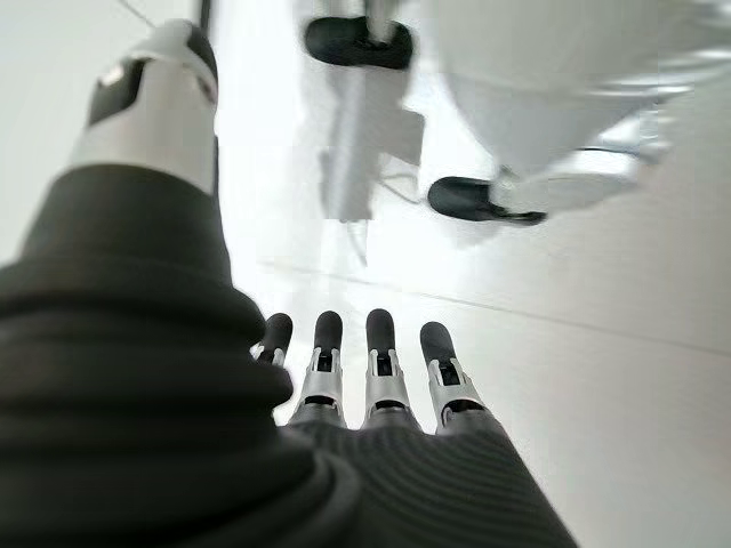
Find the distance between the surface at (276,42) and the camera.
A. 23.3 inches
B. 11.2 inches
A.
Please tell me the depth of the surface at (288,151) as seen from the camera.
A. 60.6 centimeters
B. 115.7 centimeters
A.
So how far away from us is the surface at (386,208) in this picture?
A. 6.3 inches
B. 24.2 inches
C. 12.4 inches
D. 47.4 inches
B.
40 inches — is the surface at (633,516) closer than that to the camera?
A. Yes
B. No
A.
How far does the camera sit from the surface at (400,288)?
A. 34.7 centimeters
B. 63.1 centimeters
B.
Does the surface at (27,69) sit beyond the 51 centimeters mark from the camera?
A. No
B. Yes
A.
